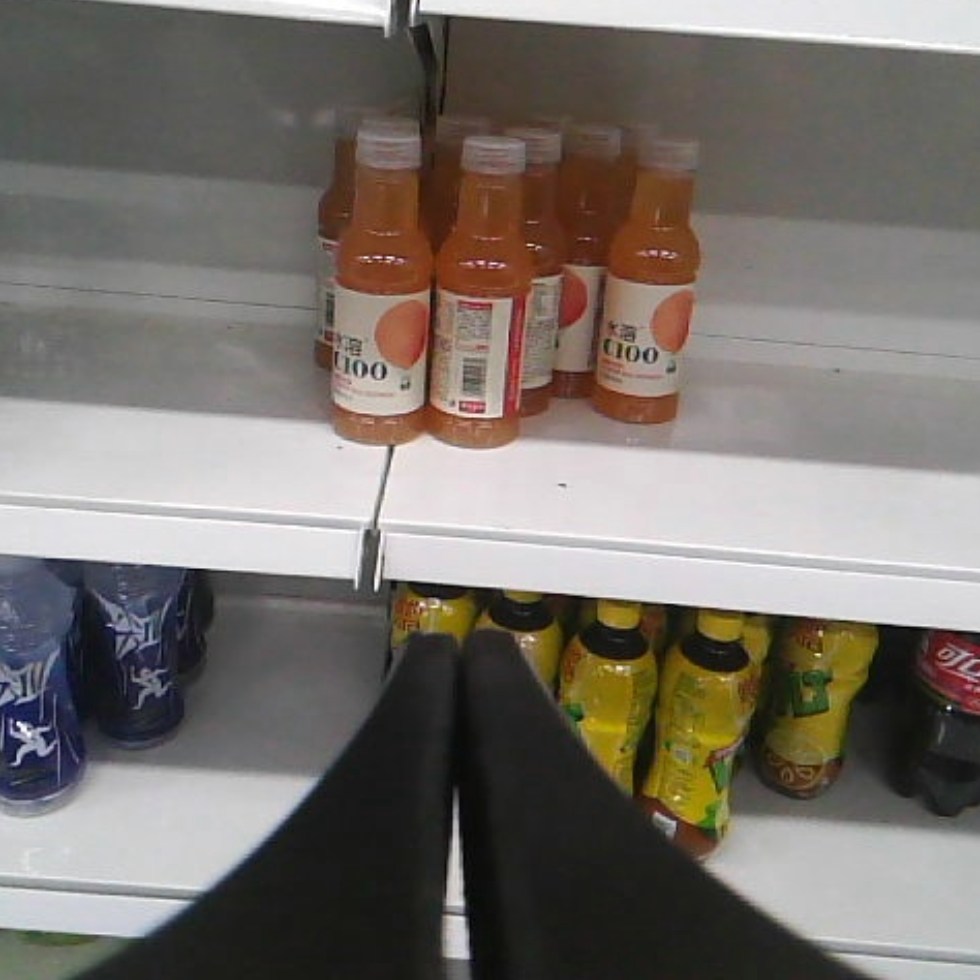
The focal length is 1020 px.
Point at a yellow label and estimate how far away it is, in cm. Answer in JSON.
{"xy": [703, 710], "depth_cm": 69.9}
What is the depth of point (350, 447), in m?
0.674
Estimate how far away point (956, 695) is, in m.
0.775
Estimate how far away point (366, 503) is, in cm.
60.7
